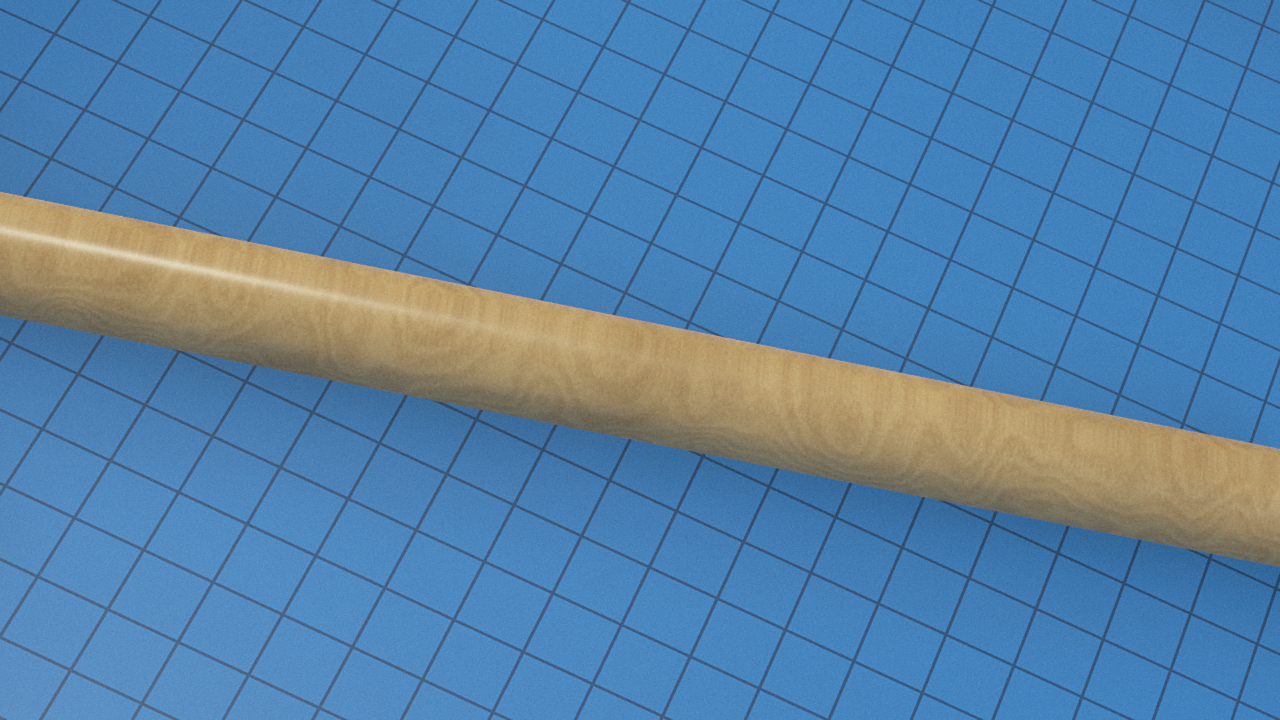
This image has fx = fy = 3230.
Pixel (270,372) is less than 30 cm from camera, true?
1: Yes
2: No
-> 2
Pixel (902,387) is less than 30 cm from camera, true?
1: No
2: Yes
-> 1
Pixel (1141,503) is less than 160 cm from camera, true?
1: Yes
2: No
-> 1
